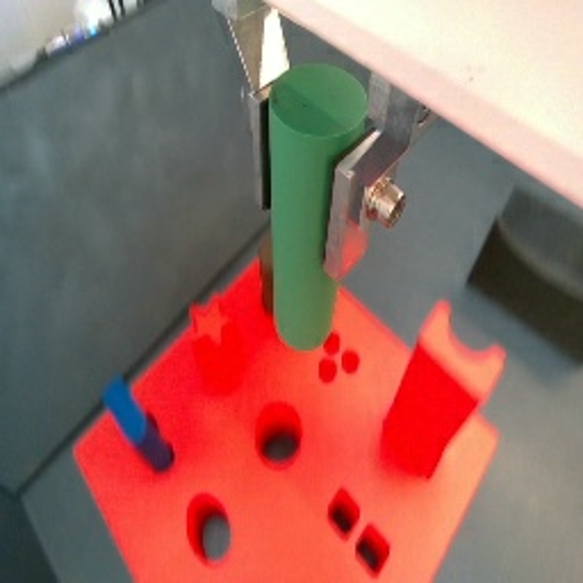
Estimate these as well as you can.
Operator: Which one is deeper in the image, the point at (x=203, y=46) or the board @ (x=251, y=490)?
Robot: the point at (x=203, y=46)
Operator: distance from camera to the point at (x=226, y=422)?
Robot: 10.9 in
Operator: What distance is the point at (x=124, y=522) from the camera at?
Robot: 9.7 in
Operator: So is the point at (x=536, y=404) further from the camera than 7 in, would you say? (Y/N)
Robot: Y
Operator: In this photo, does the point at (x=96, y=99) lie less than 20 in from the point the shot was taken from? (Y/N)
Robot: Y
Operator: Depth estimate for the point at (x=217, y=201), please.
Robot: 15.5 in
